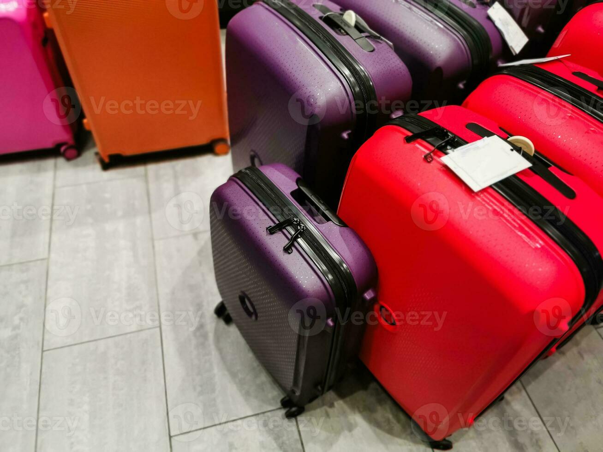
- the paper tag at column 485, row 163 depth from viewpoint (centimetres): 105.1
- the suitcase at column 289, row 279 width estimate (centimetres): 30.8
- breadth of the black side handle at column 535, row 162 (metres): 0.029
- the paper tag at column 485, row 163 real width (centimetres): 7.9
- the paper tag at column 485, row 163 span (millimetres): 136
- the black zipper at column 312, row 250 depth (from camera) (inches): 44.4
